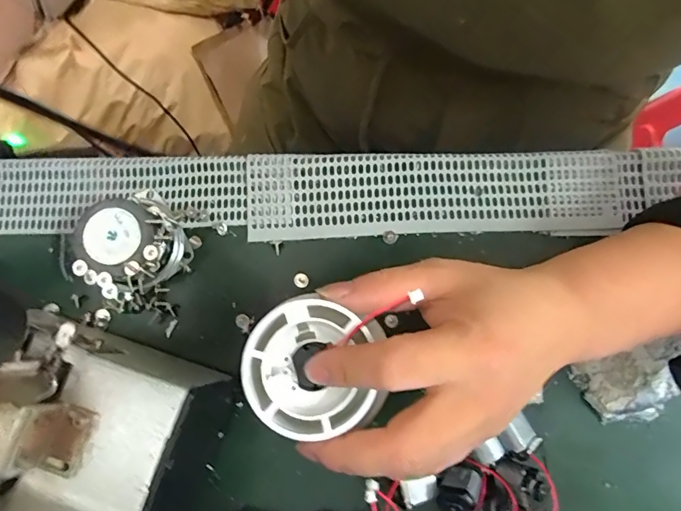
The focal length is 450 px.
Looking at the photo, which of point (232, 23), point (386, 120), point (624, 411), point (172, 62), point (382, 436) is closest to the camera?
point (382, 436)

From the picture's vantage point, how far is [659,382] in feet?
0.821

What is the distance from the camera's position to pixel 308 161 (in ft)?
0.915

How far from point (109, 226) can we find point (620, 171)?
304 mm

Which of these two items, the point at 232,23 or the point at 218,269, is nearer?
the point at 218,269

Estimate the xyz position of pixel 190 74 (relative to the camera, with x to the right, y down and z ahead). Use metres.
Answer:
(-0.282, -0.342, 0.854)

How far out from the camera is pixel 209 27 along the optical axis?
882 millimetres

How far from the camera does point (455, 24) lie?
0.703 ft

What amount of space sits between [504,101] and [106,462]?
0.306m

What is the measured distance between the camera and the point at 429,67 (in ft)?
1.015

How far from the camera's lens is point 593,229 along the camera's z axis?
0.267 metres

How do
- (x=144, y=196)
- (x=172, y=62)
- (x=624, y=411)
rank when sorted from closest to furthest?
(x=624, y=411), (x=144, y=196), (x=172, y=62)

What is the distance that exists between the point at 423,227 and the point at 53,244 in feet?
0.745

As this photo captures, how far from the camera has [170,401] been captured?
183 millimetres

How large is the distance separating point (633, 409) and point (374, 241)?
0.567 ft

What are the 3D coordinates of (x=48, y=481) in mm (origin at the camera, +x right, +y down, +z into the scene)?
(-112, 87, 175)

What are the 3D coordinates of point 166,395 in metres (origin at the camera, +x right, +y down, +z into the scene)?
(-0.071, 0.057, 0.183)

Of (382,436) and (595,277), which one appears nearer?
(382,436)

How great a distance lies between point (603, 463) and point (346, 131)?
0.935 feet

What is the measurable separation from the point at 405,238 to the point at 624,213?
5.28 inches

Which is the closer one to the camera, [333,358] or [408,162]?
[333,358]

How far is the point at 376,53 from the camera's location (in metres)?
0.313

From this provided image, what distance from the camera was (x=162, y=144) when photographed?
2.839ft
